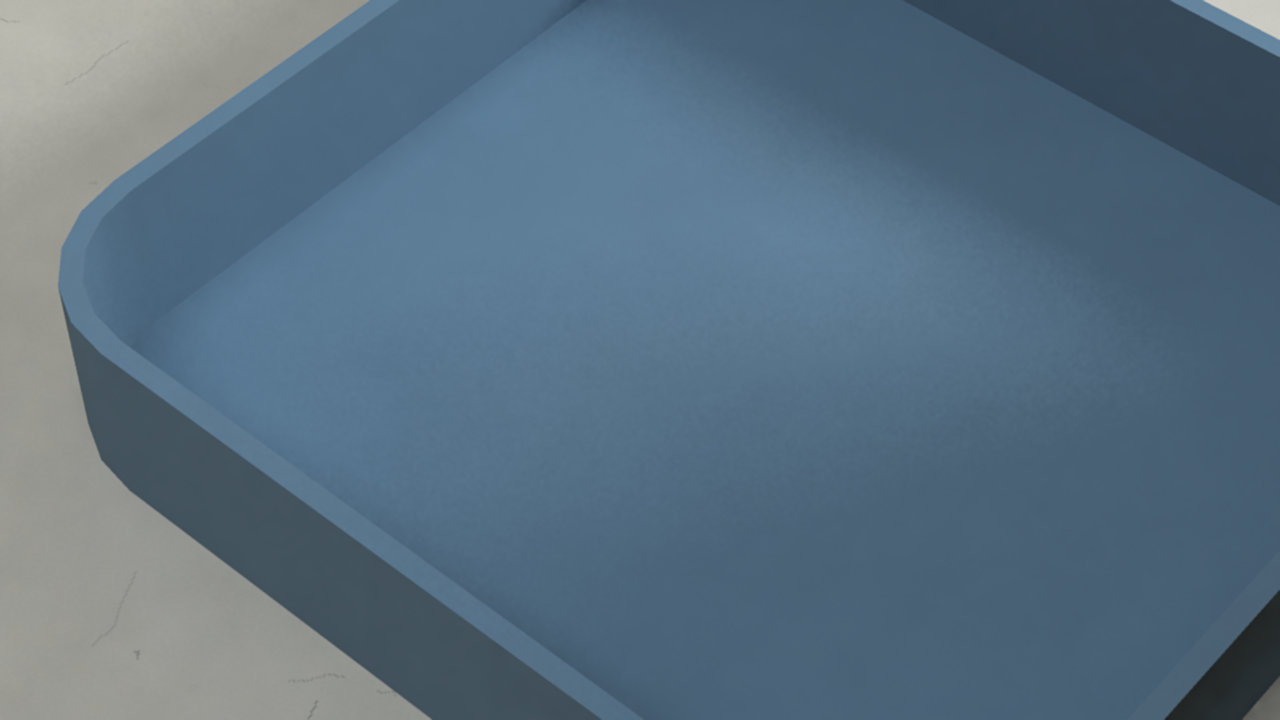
**What depth does the camera see pixel (987, 503) at?**
Roughly 729 mm.

**How far is pixel (675, 555) to pixel (226, 642)?**
~117 mm

**Straight-line distance, pixel (819, 700) to pixel (1258, 405)?**
Close to 158 mm.

**What depth does the camera see pixel (819, 700) at?**
Estimated at 687 mm.

